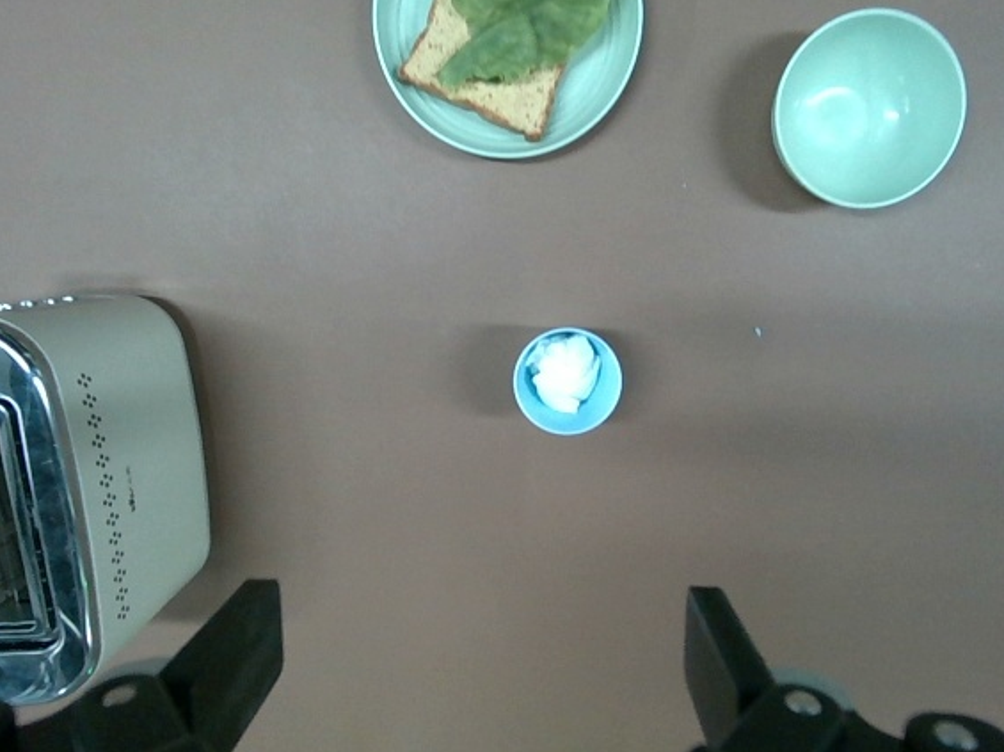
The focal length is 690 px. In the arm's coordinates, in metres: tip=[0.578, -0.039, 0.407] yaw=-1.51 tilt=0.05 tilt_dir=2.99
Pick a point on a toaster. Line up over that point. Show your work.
Toaster: pixel (82, 528)
Spot straight below the gripper: (519, 383)
Gap right in the image ≈ -0.269 m
Gap up in the image ≈ -0.071 m
Image right, in the arm's axes = (cos(yaw), sin(yaw)) = (cos(-1.51), sin(-1.51)) = (0.061, -0.998)
Image up, in the arm's axes = (-sin(yaw), cos(yaw)) = (0.998, 0.061)
Move = gap right × image right + gap up × image up = -0.269 × (0.061, -0.998) + (-0.071) × (0.998, 0.061) = (-0.087, 0.264) m
New position = tip + move = (0.578, -0.039) + (-0.087, 0.264) = (0.491, 0.225) m
Distance to move = √((-0.087)² + 0.264²) = 0.278 m
Already lined up (within 0.02 m)? 0.278 ≥ 0.02, so no
